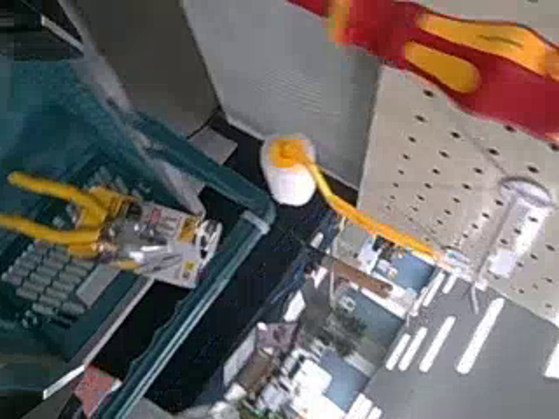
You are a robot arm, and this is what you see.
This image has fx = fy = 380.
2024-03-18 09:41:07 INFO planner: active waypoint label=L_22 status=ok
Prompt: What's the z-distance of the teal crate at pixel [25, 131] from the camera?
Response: 35.1 centimeters

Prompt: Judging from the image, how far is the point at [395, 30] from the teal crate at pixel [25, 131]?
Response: 35.2 centimeters

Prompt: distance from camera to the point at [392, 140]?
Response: 34.2 centimeters

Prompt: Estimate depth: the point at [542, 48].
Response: 12.2 centimeters

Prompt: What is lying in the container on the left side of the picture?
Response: It's a pair of yellow-handled pliers with a packaging card attached.

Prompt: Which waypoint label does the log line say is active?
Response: L_22

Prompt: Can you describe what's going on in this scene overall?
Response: The camera is tilted, showing a teal bin with a tool inside on the left and a perforated beige board on the right. A red and yellow handle juts in at the top, and a cluttered room with bright ceiling lights stretches out in the background.

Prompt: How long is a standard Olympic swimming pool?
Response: An Olympic swimming pool is 50 metres long.

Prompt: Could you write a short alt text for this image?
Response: A tilted view of a workspace with a teal basket, a beige pegboard and a red and yellow tool handle in the foreground.

